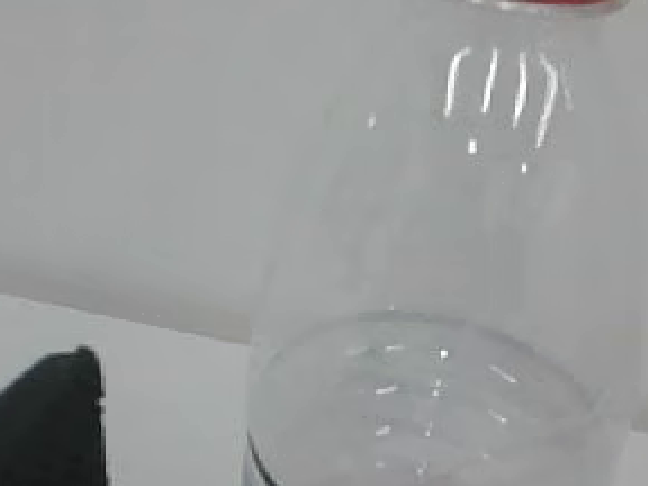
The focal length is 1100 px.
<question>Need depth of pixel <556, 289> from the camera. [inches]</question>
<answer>15.8 inches.</answer>
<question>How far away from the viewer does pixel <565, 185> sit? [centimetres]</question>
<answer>37.9 centimetres.</answer>
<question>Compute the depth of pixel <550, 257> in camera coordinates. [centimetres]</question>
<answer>39.4 centimetres.</answer>
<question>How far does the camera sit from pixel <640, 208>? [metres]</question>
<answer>0.377 metres.</answer>
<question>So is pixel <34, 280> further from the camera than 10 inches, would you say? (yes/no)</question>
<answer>Yes.</answer>
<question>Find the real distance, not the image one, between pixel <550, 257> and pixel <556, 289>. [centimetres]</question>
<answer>1.3 centimetres.</answer>
